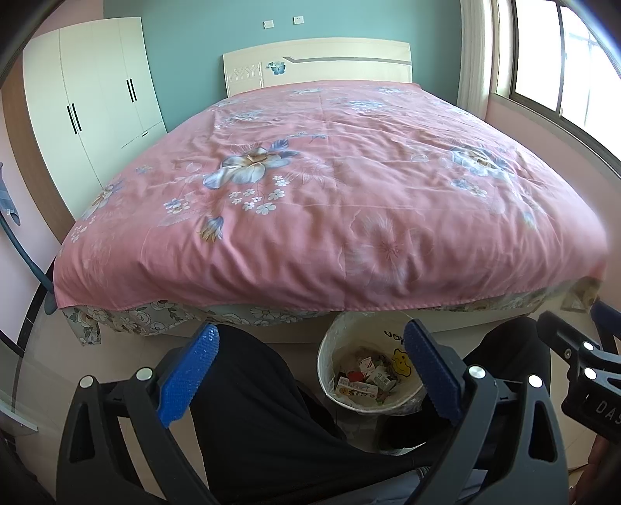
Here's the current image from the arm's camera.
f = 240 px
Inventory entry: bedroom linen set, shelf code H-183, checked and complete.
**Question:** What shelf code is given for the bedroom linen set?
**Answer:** The shelf code for the bedroom linen set is H-183.

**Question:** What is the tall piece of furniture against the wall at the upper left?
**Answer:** A white wardrobe

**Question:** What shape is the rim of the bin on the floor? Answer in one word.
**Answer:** Round

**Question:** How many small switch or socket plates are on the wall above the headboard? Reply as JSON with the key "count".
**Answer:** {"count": 2}

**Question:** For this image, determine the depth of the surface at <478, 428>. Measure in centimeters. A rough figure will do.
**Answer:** around 4 cm

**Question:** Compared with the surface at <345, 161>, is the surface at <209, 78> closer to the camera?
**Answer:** no

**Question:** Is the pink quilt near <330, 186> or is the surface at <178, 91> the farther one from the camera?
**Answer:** the surface at <178, 91>

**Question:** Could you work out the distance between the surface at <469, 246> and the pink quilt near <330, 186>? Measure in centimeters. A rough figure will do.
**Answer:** around 26 cm

